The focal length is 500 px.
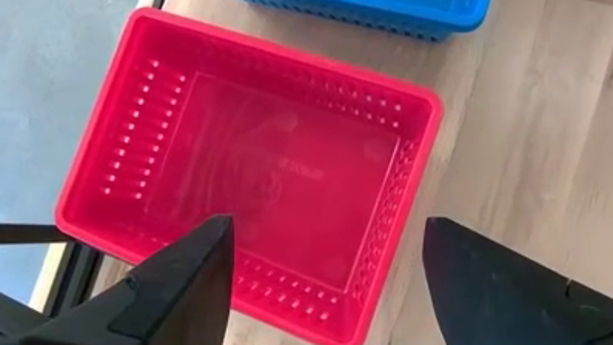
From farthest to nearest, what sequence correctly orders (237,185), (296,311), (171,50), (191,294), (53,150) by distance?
(53,150) > (237,185) > (171,50) > (296,311) > (191,294)

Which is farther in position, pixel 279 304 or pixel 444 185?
pixel 444 185

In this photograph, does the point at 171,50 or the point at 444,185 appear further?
the point at 444,185

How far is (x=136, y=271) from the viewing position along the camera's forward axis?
77 millimetres

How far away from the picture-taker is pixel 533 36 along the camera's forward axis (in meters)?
0.308

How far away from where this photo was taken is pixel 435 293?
10.1 cm

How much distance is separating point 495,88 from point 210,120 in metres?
0.178

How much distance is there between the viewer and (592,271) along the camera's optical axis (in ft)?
0.953

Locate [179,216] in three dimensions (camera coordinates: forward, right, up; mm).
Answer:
(305, -78, -27)

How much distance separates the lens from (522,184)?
302mm

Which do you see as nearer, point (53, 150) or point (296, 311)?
point (296, 311)

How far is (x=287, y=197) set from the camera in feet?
0.978

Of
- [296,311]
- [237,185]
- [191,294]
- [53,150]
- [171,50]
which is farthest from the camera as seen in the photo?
[53,150]

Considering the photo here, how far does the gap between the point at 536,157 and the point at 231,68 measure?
0.188 metres

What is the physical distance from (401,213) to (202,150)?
14.2 cm

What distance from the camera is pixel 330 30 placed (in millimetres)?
317

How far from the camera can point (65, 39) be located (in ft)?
4.384

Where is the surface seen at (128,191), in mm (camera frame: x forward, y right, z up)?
(285, -103, -11)

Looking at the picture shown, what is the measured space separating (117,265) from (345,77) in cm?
22.4

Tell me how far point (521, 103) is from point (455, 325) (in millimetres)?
247

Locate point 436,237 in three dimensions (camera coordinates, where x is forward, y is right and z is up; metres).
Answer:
(0.099, 0.025, -0.013)

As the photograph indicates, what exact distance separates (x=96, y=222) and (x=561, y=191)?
0.265 meters

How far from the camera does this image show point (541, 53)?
12.06 inches
